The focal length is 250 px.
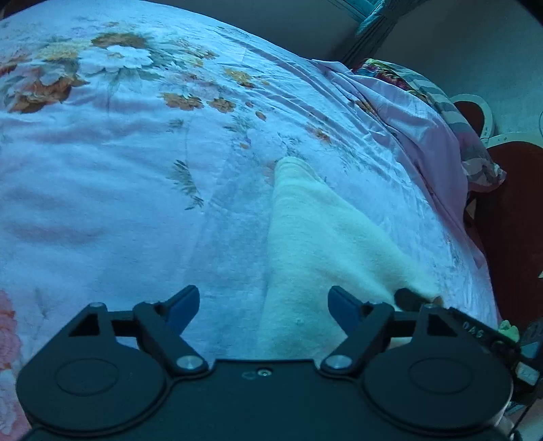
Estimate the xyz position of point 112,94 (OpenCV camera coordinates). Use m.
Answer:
(-0.191, -0.169, 0.240)

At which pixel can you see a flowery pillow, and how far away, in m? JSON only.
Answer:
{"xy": [424, 92], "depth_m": 0.735}

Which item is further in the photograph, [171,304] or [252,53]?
[252,53]

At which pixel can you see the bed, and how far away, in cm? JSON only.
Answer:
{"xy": [102, 204], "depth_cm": 17.3}

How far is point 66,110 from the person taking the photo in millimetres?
196

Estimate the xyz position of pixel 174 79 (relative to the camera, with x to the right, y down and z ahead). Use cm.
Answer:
(-13.9, -23.1, 32.1)

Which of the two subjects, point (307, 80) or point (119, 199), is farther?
point (307, 80)

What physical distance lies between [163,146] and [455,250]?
77.5 centimetres

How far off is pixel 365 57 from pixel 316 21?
0.424m

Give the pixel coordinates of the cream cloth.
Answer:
[326,244]

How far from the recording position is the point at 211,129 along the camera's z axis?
0.291 m

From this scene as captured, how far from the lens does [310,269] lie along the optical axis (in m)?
0.187

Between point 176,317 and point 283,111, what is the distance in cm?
42.4

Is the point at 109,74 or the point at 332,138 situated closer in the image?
the point at 109,74

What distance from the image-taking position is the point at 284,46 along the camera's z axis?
4.515 feet

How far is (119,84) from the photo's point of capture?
0.255 metres

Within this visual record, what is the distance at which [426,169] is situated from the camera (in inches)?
25.73

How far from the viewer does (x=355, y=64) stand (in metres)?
1.396

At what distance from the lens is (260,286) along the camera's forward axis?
208 mm

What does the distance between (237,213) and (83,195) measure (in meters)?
0.144
